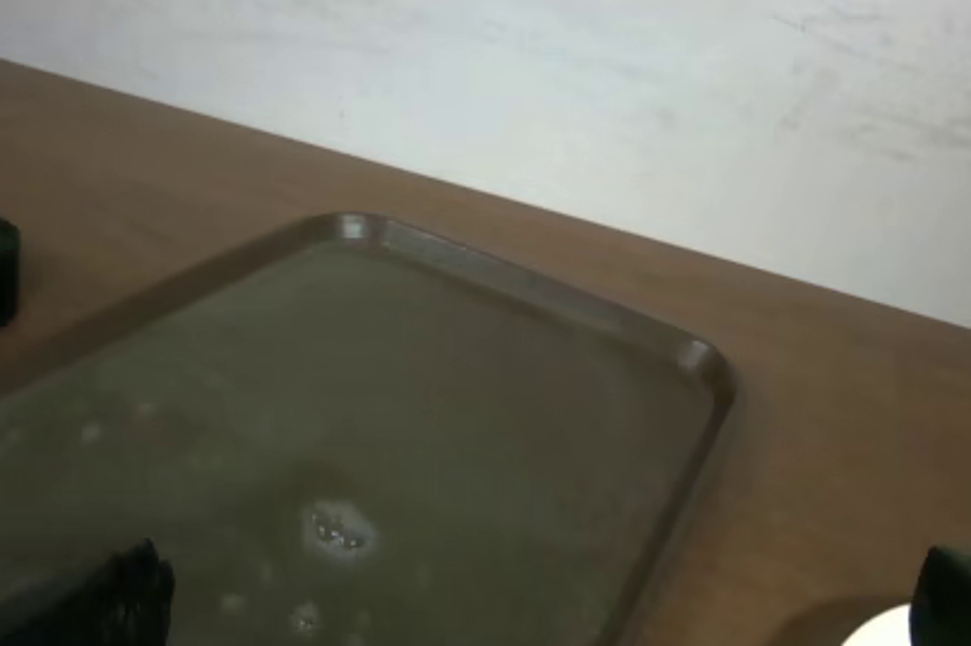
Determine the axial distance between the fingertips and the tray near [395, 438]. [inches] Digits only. 9.2
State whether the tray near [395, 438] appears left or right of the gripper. left
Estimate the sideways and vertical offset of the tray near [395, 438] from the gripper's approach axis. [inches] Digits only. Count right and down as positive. (-2.7, 5.6)
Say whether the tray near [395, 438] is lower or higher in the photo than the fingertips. higher
